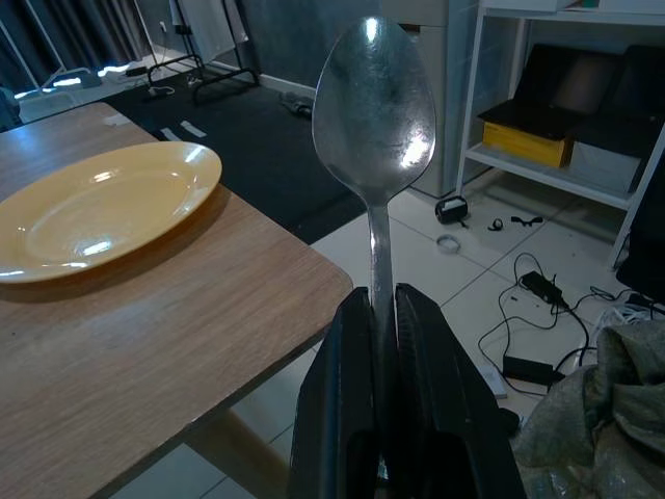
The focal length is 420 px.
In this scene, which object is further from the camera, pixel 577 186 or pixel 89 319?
pixel 577 186

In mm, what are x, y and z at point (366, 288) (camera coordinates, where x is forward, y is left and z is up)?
(101, -8, -10)

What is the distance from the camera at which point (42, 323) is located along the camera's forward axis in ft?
0.84

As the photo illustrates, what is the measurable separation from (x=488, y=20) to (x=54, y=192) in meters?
1.25

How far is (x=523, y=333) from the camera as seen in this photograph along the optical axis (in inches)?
41.96

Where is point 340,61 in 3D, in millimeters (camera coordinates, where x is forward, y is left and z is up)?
(133, -2, 58)

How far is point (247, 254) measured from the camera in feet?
0.93

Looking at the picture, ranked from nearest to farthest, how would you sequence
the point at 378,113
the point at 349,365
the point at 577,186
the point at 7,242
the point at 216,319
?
the point at 349,365, the point at 378,113, the point at 216,319, the point at 7,242, the point at 577,186

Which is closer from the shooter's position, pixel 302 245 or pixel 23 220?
pixel 302 245

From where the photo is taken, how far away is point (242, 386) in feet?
0.66

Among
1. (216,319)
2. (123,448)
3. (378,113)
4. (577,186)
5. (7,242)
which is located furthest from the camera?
(577,186)

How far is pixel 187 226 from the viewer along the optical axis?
1.041ft

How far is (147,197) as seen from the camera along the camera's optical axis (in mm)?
353

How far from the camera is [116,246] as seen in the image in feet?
0.96

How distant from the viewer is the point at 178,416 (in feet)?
0.63

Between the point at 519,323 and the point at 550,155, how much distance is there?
505 mm

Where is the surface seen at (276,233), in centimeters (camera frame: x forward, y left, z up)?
(29.6, 4.0, 0.8)

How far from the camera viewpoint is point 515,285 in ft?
3.90

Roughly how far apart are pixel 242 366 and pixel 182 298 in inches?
2.81

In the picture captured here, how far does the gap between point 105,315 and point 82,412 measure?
0.07 meters

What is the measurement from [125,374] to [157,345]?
0.83 inches

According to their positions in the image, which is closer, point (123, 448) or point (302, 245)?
point (123, 448)

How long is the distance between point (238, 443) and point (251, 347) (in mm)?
209
